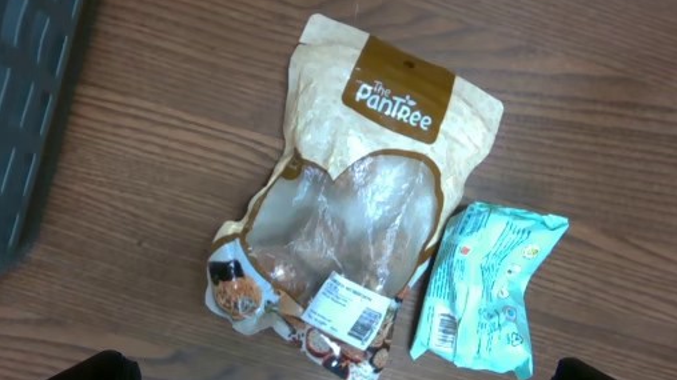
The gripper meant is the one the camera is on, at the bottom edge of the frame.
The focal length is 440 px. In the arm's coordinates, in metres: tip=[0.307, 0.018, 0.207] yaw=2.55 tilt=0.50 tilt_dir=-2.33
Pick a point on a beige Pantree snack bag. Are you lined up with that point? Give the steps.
Beige Pantree snack bag: pixel (317, 263)
Spot straight below the gripper: (311, 287)
Gap right in the image ≈ 0.004 m
Gap up in the image ≈ 0.016 m
Image right, in the arm's axes = (cos(yaw), sin(yaw)) = (cos(2.55), sin(2.55)) = (-0.830, 0.558)
Image up, in the arm's axes = (-sin(yaw), cos(yaw)) = (-0.558, -0.830)
Move = gap right × image right + gap up × image up = 0.004 × (-0.830, 0.558) + 0.016 × (-0.558, -0.830) = (-0.012, -0.011) m
New position = tip + move = (0.307, 0.018) + (-0.012, -0.011) = (0.295, 0.007) m
Distance to move = √((-0.012)² + (-0.011)²) = 0.016 m
Lined up (within 0.02 m)? 0.016 < 0.02, so yes
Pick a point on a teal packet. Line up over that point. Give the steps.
Teal packet: pixel (501, 240)
Spot straight below the gripper: (311, 287)
Gap right in the image ≈ 0.125 m
Gap up in the image ≈ 0.031 m
Image right, in the arm's axes = (cos(yaw), sin(yaw)) = (cos(2.55), sin(2.55)) = (-0.830, 0.558)
Image up, in the arm's axes = (-sin(yaw), cos(yaw)) = (-0.558, -0.830)
Move = gap right × image right + gap up × image up = 0.125 × (-0.830, 0.558) + 0.031 × (-0.558, -0.830) = (-0.121, 0.044) m
New position = tip + move = (0.307, 0.018) + (-0.121, 0.044) = (0.186, 0.062) m
Distance to move = √((-0.121)² + 0.044²) = 0.129 m
Lined up to begin with (within 0.02 m)? 0.129 ≥ 0.02, so no
